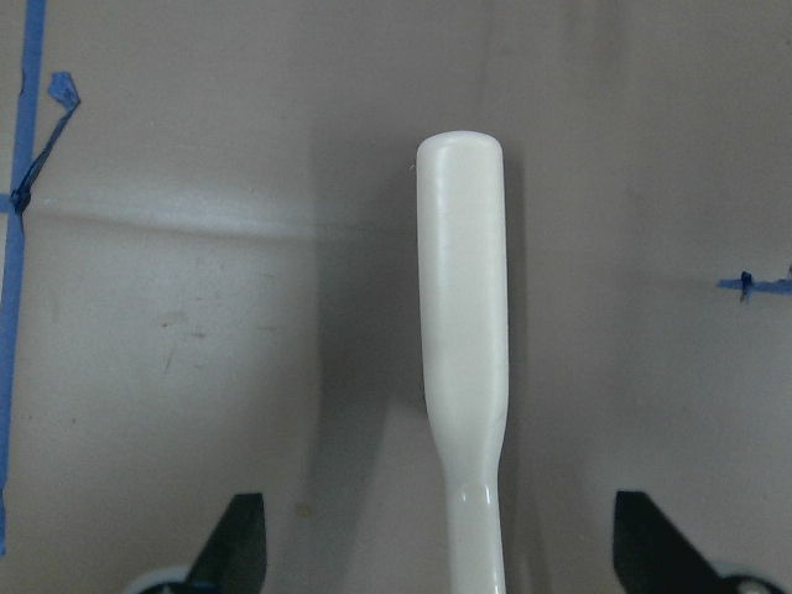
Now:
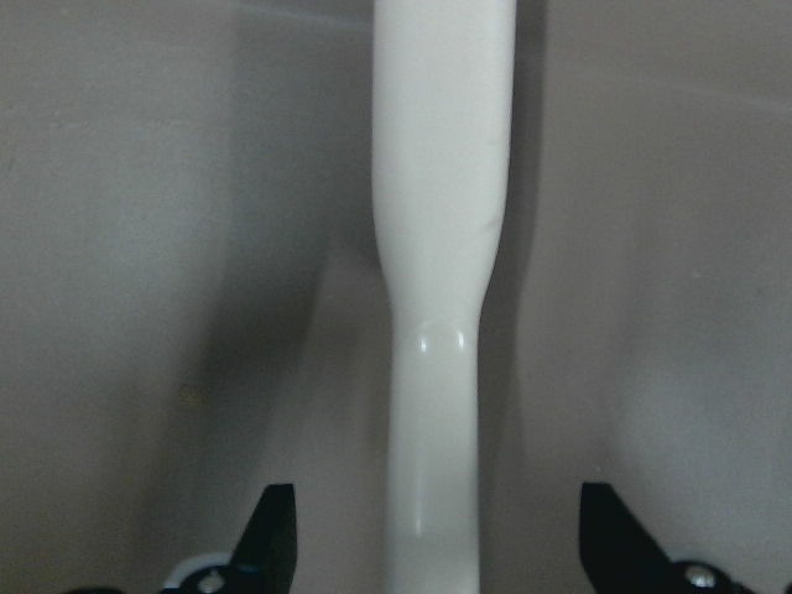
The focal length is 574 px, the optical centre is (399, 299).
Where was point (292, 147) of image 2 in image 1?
[360, 335]
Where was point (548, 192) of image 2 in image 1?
[539, 353]
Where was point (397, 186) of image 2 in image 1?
[442, 399]
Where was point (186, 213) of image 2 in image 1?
[289, 384]
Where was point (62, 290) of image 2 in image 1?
[208, 441]
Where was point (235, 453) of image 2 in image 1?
[334, 544]
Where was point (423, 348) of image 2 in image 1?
[464, 499]
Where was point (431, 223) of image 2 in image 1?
[464, 421]
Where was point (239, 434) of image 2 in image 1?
[336, 531]
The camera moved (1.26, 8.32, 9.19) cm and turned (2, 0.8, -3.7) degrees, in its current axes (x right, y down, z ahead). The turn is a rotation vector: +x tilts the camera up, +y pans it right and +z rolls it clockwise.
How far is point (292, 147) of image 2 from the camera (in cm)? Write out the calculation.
Same point in image 1: (360, 335)
Lens distortion: small
With the camera's turn undone = (360, 335) rotated by (-2, -0.8, 3.7) degrees = (349, 352)
Disparity in y = 352 - 147 = 205 px
Pixels from centre = 352 - 299 = 53 px
Depth = (focal length * move down - pixels from centre * move ahead) / disparity = (574 * 8.32 - 53 * 9.19) / 205 = (4775.68 - 487.07) / 205 = 4288.61 / 205 = 20.9 cm
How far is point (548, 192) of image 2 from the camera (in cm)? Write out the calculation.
Same point in image 1: (539, 353)
Lens distortion: small
With the camera's turn undone = (539, 353) rotated by (-2, -0.8, 3.7) degrees = (527, 382)
Disparity in y = 382 - 192 = 190 px
Pixels from centre = 382 - 299 = 83 px
Depth = (focal length * move down - pixels from centre * move ahead) / disparity = (574 * 8.32 - 83 * 9.19) / 190 = (4775.68 - 762.77) / 190 = 4012.91 / 190 = 21.1 cm
